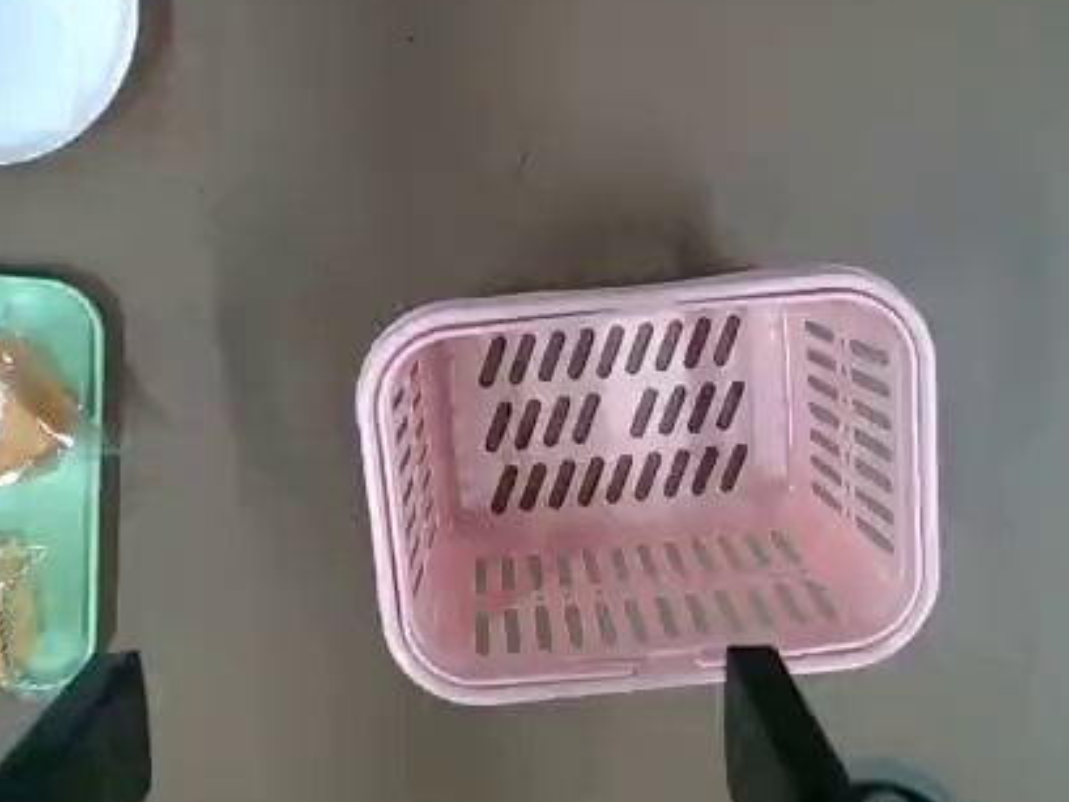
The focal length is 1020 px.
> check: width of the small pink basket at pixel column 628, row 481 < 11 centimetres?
No
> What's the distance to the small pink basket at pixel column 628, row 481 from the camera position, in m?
0.643
